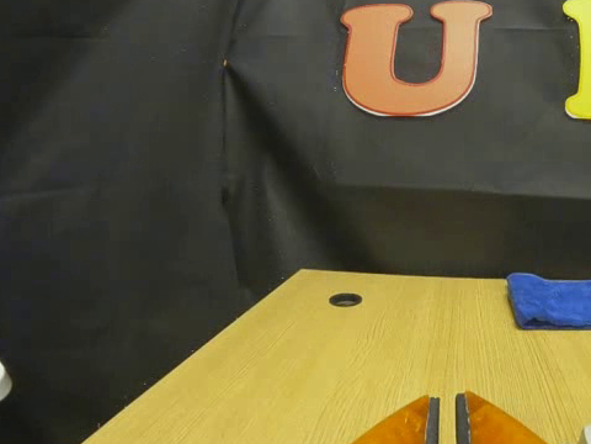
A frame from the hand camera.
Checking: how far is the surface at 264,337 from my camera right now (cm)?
Depth: 49.4 centimeters.
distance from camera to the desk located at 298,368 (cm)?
I'd say 40.9 centimeters.
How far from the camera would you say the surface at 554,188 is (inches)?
Approximately 22.1 inches.
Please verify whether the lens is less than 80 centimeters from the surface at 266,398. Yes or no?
yes
